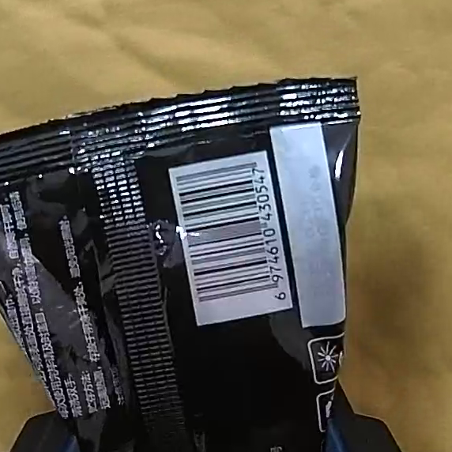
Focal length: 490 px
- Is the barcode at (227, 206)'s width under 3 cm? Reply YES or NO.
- YES
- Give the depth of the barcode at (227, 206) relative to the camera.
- 7 cm
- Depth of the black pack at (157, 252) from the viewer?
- 7 cm
